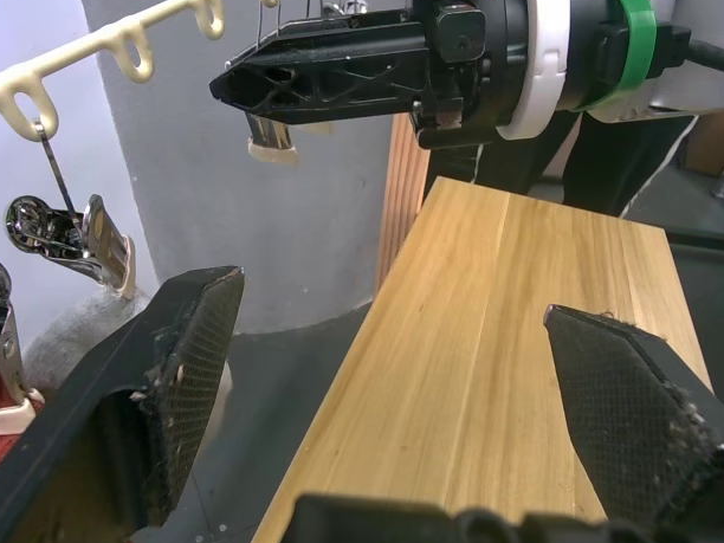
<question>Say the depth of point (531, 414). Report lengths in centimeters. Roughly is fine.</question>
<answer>32 cm.</answer>
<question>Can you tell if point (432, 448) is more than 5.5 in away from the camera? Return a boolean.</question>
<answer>True</answer>
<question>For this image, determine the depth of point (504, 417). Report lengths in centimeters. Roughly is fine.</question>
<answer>32 cm.</answer>
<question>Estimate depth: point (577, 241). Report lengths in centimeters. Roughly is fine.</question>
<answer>47 cm.</answer>
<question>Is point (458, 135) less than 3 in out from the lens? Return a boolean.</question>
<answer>False</answer>
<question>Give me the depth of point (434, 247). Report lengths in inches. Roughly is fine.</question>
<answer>19 in.</answer>
